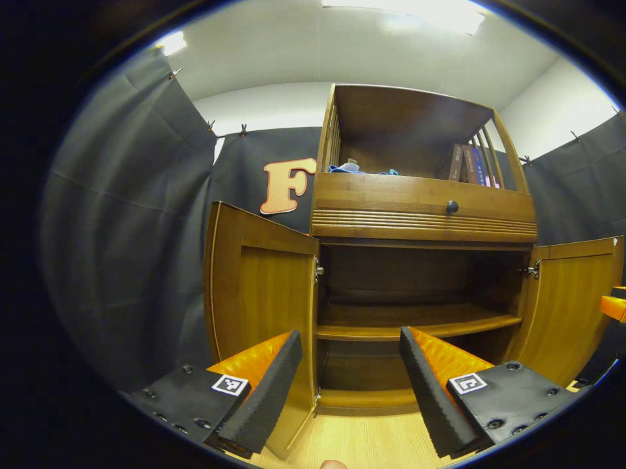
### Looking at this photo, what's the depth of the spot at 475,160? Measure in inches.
About 21.7 in.

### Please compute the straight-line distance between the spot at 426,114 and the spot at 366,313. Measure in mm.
About 843 mm.

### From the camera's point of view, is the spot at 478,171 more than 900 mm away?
Nope.

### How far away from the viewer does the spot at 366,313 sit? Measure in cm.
About 56.8 cm.

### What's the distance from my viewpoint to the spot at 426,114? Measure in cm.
About 59.0 cm.

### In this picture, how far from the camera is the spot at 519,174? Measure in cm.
About 34.0 cm.

